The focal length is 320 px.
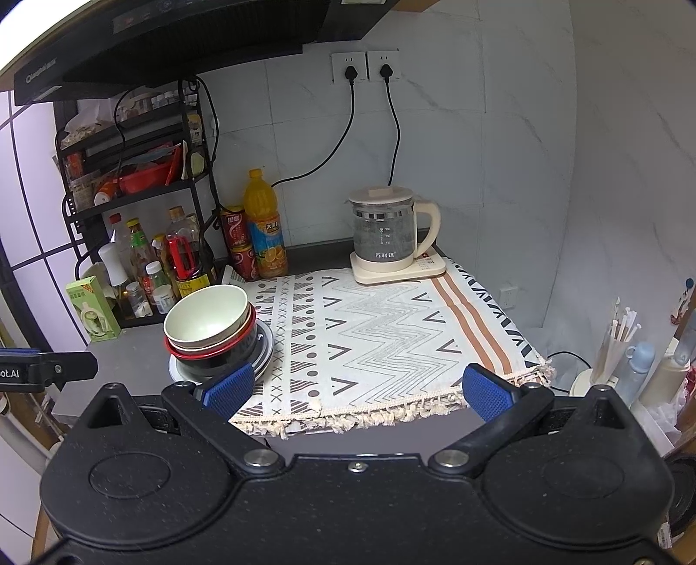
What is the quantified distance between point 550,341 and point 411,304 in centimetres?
80.6

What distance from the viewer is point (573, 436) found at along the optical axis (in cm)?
5.5

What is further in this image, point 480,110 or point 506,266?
point 506,266

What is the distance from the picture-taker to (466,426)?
1.467 ft

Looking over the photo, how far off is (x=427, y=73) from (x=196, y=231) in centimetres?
68.9

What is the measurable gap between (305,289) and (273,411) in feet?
1.15

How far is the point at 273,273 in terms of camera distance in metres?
0.81

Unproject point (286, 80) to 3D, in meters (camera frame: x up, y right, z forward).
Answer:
(0.498, -0.172, 0.651)

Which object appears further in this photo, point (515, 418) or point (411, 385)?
point (411, 385)

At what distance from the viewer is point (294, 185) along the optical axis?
79.4 centimetres

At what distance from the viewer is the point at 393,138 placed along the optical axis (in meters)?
0.77

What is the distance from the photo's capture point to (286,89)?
2.177 ft

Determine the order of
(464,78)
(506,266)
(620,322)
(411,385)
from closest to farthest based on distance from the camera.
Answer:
1. (411,385)
2. (620,322)
3. (464,78)
4. (506,266)

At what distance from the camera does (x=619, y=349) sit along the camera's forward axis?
0.60 meters

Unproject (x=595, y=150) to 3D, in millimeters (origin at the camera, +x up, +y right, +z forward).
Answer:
(439, 765, 760)

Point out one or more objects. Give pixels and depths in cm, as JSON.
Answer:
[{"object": "green bowl", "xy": [207, 320], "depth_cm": 53.5}]

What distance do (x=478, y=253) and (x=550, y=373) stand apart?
0.58 metres

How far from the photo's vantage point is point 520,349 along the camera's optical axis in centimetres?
51.9
